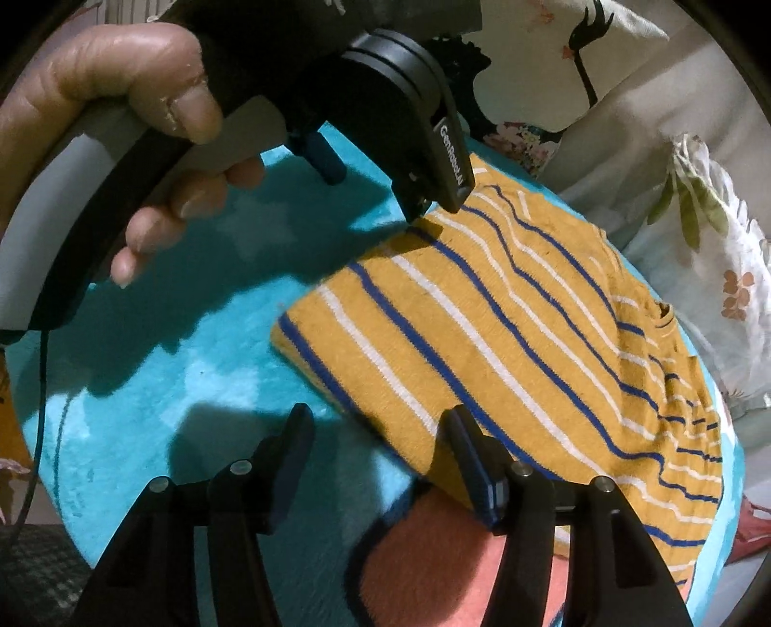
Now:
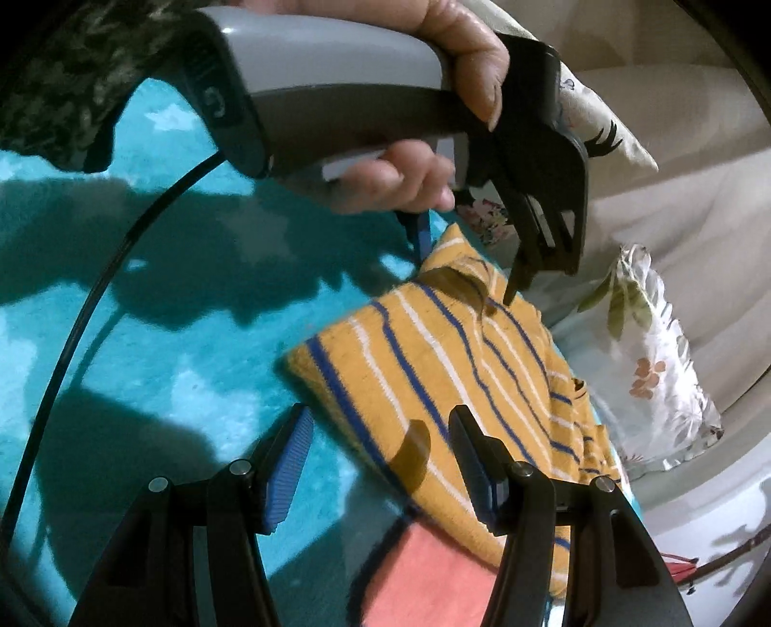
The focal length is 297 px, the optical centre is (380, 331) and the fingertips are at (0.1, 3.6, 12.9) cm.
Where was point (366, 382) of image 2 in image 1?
[341, 346]
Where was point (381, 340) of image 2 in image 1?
[361, 300]
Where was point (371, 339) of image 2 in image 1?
[346, 301]
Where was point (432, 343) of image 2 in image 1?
[428, 287]
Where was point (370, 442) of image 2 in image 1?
[353, 408]
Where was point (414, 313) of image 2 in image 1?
[403, 261]
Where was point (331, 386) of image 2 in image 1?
[305, 356]
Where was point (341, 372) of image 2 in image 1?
[312, 341]
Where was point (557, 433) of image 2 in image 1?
[628, 373]
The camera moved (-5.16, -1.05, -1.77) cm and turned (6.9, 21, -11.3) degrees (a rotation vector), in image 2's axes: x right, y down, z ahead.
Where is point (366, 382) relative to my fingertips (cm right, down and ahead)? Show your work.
Same point in image 1: (341, 346)
Lens distortion: small
Without the rotation = (341, 346) rotated by (-6.9, -21, 11.3) degrees = (212, 366)
Parallax in x = 212 - 366 = -154 px
Pixels from centre = 212 - 380 = -168 px
Depth = (focal length * move right - pixels from centre * move ahead) / parallax = (297 * (-5.16) - (-168) * (-1.77)) / (-154) = (-1532.52 - 297.36) / (-154) = -1829.88 / (-154) = 11.9 cm
Right of the camera = (x - centre x) * depth / focal length = (366 - 380) * 11.9 / 297 = -0.6 cm
Down from the camera = (y - centre y) * depth / focal length = (382 - 331) * 11.9 / 297 = 2.0 cm
From the fingertips = (right, down, depth) - fingertips = (-0.6, 2.0, 11.9) - (0.1, 3.6, 12.9) = (-0.7, -1.6, -1.0) cm
If I closed now, would that point be between the fingertips? maybe
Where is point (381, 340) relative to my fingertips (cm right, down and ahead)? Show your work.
Same point in image 1: (361, 300)
Lens distortion: small
Without the rotation = (361, 300) rotated by (-6.9, -21, 11.3) degrees = (248, 320)
Parallax in x = 248 - 381 = -133 px
Pixels from centre = 248 - 380 = -132 px
Depth = (focal length * move right - pixels from centre * move ahead) / parallax = (297 * (-5.16) - (-132) * (-1.77)) / (-133) = (-1532.52 - 233.64) / (-133) = -1766.16 / (-133) = 13.3 cm
Right of the camera = (x - centre x) * depth / focal length = (381 - 380) * 13.3 / 297 = 0.0 cm
Down from the camera = (y - centre y) * depth / focal length = (340 - 331) * 13.3 / 297 = 0.4 cm
From the fingertips = (right, down, depth) - fingertips = (0.0, 0.4, 13.3) - (0.1, 3.6, 12.9) = (-0.1, -3.2, 0.4) cm
If I closed now, would that point be between the fingertips? no
